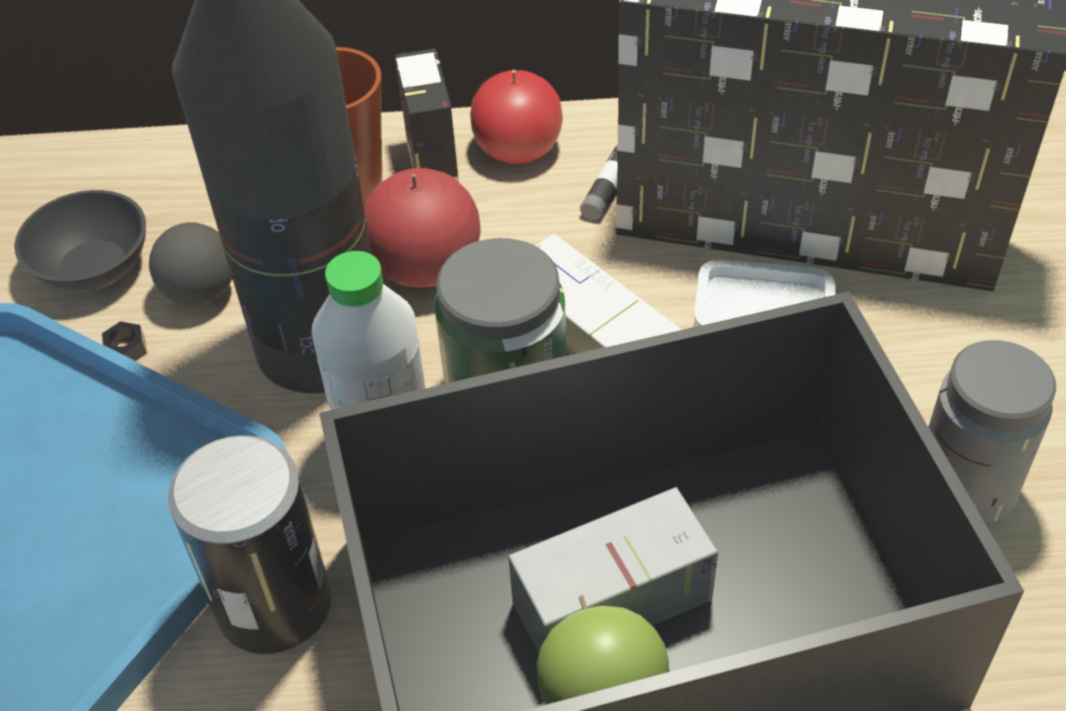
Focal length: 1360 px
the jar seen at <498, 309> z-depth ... 78.5 cm
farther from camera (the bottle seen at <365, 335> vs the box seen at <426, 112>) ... the box
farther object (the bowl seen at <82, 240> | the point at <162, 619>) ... the bowl seen at <82, 240>
